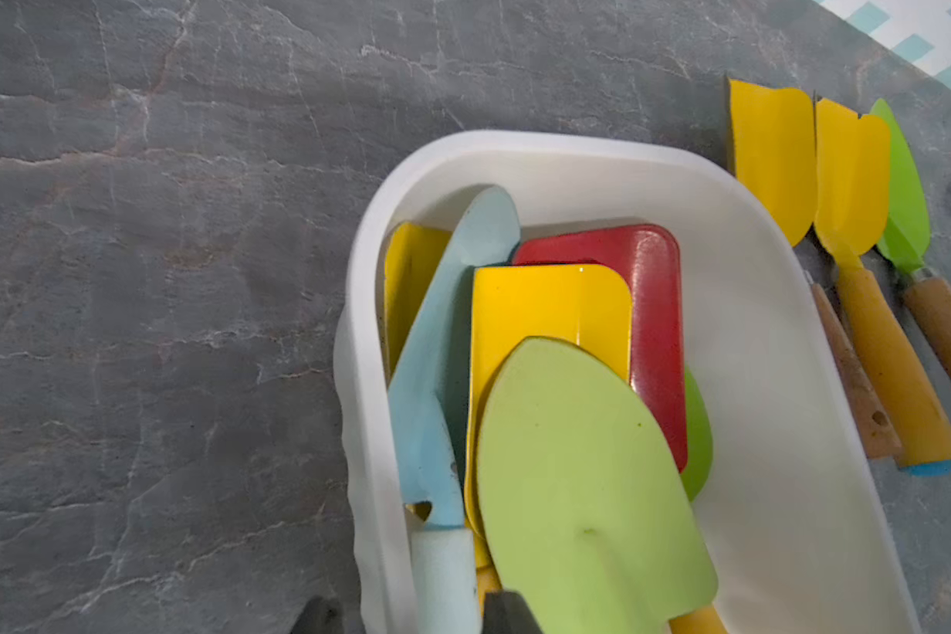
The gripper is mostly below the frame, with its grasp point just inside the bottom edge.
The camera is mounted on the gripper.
How far sideways must you move the gripper to be aligned with the storage box seen at (813,594) (centimeters)? Round it. Answer in JSON. Count right as positive. -> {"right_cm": 15}
Find the gripper displacement, left-right and up-down in the camera view, that aligns it with the red shovel. [centimeters] Round it. Answer in JSON. Use signs: + is right and up. -> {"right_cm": 8, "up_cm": 3}
the depth at the red shovel (centimeters)? Round it. Answer in JSON. -> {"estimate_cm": 19}
